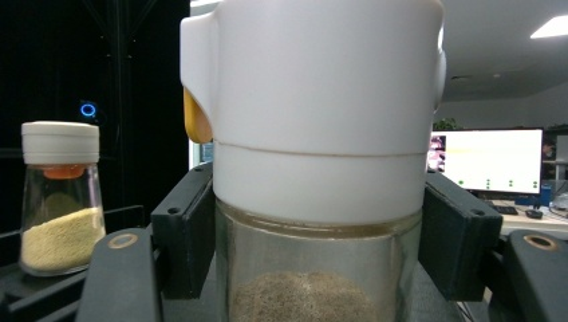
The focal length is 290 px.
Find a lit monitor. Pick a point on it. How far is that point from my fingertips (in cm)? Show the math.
Where the fingertips would meet: pixel (306, 178), depth ≈ 11.2 cm
Lit monitor: pixel (485, 161), depth ≈ 177.0 cm
Ahead = object depth - fingertip depth = 177.0 - 11.2 = 165.8 cm
Right of the fingertips ≈ 122.7 cm
Down from the fingertips ≈ -0.3 cm
Distance = √(ahead² + right² + down²) = √(165.8² + 122.7² + (-0.3)²) = 206.3 cm
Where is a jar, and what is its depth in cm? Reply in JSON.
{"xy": [315, 201], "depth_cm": 5.9}
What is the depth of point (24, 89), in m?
1.01
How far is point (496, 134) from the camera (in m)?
1.76
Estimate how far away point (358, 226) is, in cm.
6.1
